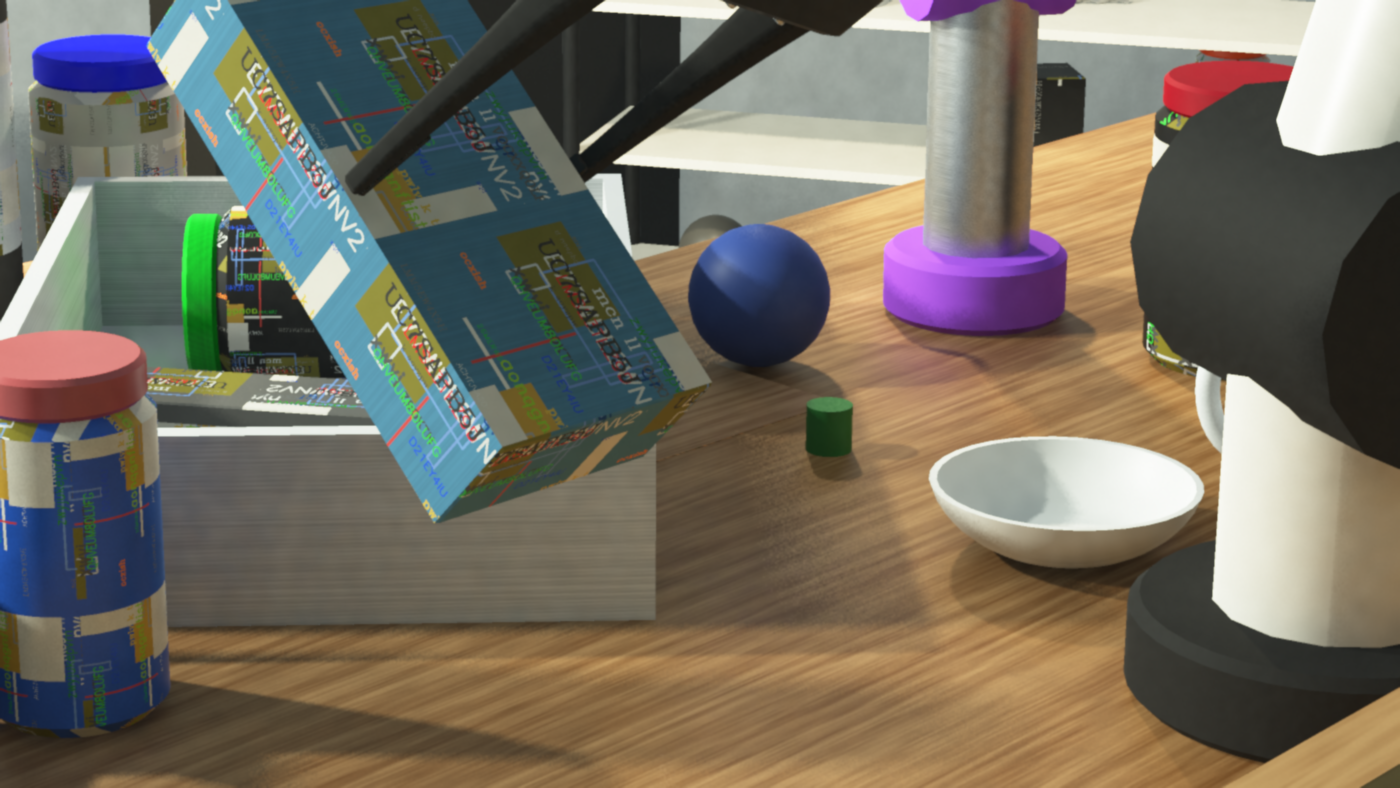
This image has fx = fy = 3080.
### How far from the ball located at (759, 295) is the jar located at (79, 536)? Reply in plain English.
Around 46 cm.

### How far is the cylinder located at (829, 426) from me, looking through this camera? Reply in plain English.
Around 133 cm.

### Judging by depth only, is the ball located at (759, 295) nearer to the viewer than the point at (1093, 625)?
nope

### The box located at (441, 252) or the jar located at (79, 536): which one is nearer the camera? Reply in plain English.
Pretty sure it's the box.

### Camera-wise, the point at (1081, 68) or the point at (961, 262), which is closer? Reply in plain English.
That would be the point at (961, 262).

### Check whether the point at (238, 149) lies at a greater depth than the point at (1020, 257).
nope

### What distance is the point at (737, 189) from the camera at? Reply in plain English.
The camera is 444 cm from the point at (737, 189).

